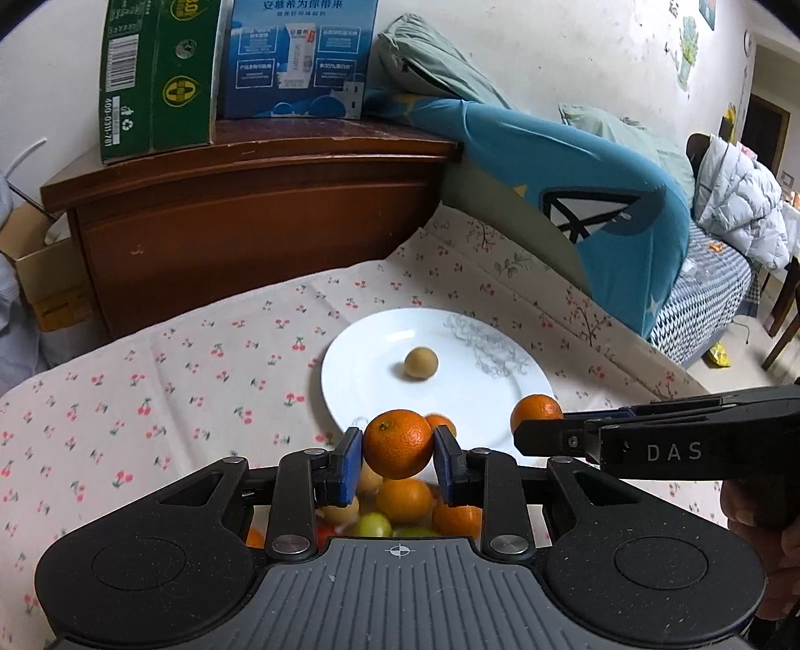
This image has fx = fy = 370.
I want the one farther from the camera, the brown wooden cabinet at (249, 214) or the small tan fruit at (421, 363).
brown wooden cabinet

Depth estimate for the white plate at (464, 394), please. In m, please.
0.323

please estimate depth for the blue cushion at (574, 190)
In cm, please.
32.6

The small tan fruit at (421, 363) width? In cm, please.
3.0

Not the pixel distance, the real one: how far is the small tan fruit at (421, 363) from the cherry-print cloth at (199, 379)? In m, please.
0.193

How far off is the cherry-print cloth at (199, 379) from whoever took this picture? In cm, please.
28.6

